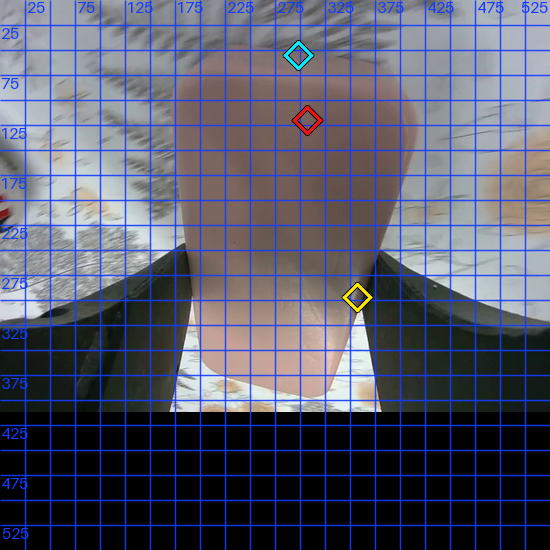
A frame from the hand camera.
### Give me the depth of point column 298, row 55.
103 millimetres

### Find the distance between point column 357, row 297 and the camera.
125 millimetres

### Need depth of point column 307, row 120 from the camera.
90 millimetres

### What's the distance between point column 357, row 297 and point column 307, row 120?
69 millimetres

